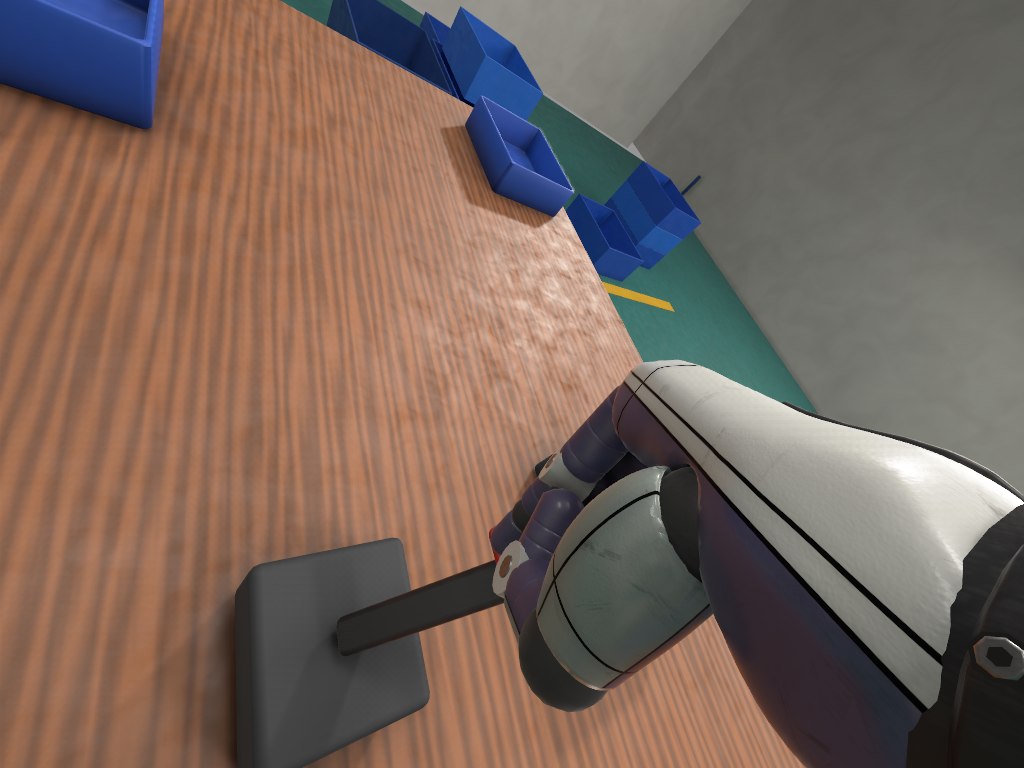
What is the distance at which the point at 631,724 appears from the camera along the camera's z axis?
0.454 metres

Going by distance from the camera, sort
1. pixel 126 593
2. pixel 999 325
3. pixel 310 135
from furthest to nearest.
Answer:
1. pixel 999 325
2. pixel 310 135
3. pixel 126 593

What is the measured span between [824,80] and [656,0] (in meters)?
1.969

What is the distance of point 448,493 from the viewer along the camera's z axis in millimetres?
475

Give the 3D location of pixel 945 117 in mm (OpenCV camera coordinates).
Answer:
(3850, -2367, 3705)

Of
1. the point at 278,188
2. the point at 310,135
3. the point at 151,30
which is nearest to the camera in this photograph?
the point at 151,30

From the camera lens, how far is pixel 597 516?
8.4cm

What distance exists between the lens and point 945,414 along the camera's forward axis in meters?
3.627

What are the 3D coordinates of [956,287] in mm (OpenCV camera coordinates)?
(3845, -835, 3608)

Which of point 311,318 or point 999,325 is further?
point 999,325

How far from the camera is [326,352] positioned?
0.480m

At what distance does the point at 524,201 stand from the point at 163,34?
0.660m

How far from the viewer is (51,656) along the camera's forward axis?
0.845ft

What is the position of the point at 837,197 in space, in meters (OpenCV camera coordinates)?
(3.347, -1.918, 4.290)

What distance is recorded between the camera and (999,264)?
3.425m

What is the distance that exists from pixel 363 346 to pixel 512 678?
0.396 metres

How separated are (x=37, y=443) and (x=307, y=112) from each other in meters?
0.638

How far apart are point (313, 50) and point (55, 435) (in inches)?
33.83

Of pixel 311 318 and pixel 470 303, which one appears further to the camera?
pixel 470 303

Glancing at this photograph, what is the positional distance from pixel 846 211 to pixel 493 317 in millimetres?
5180

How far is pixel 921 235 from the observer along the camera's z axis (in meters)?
3.792

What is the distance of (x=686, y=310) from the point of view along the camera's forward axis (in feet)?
12.057
